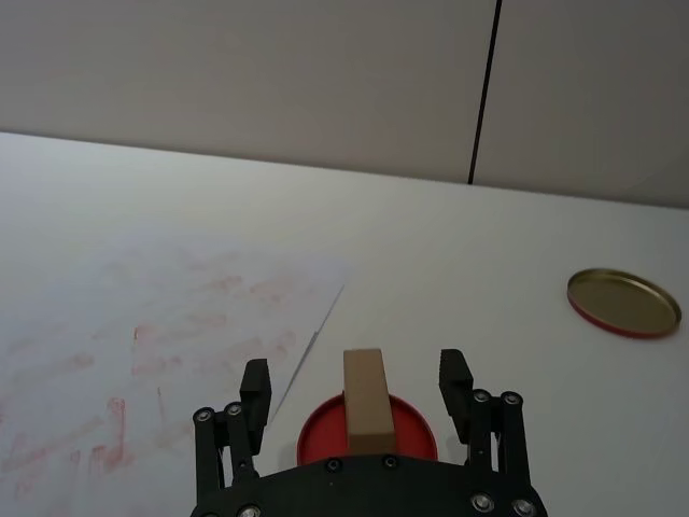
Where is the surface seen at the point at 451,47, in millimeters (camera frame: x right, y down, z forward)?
(96, -186, 370)

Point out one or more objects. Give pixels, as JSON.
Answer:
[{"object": "stamp", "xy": [365, 401]}]

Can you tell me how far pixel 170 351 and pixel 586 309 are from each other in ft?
0.862

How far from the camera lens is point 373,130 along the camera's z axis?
43.4 cm

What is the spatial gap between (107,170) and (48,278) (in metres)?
0.194

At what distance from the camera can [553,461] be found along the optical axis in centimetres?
19.7

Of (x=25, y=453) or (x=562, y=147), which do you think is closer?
(x=25, y=453)

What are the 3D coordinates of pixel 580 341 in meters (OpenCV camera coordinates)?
(0.145, 0.051, 0.256)

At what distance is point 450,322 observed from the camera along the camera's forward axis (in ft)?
0.894

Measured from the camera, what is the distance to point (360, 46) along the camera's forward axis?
39.2cm

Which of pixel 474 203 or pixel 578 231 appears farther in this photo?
pixel 474 203

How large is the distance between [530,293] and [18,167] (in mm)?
550

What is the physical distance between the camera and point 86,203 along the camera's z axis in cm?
41.2

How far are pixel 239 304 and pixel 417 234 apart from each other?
156 millimetres

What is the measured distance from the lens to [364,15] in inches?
14.80

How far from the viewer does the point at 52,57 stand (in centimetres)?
49.4

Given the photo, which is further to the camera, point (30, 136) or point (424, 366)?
point (30, 136)

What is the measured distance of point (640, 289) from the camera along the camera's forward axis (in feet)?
0.938
